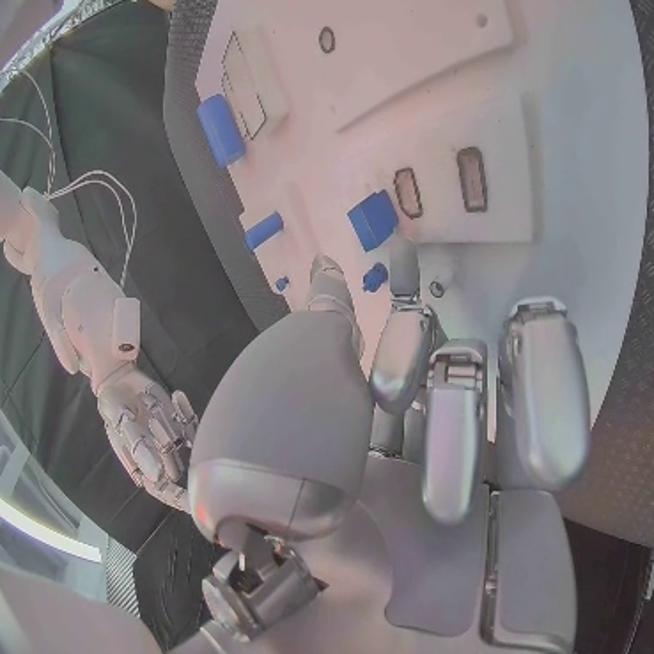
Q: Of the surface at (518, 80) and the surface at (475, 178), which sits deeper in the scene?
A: The surface at (475, 178)
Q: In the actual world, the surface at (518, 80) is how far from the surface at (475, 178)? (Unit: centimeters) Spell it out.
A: Four centimetres
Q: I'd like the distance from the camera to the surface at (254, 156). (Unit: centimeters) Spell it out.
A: Twenty-two centimetres
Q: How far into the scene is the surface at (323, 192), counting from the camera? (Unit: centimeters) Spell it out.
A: Seventeen centimetres
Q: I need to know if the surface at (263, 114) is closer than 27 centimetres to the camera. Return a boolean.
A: True
